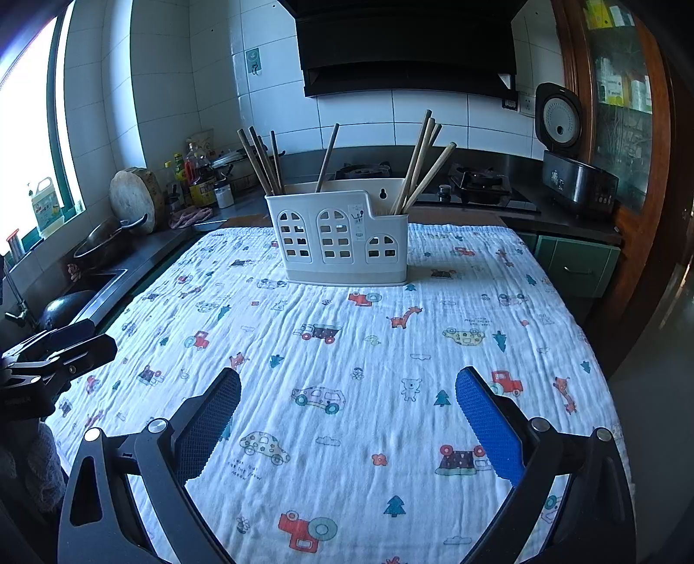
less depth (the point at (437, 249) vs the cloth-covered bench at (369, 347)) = The cloth-covered bench at (369, 347).
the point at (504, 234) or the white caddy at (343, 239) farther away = The point at (504, 234).
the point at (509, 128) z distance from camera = 84.9 centimetres.
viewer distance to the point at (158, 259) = 69.7 centimetres.
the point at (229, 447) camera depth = 20.6 centimetres.
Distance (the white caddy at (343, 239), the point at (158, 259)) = 68.7 centimetres.
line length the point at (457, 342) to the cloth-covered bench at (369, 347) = 10.2 centimetres.
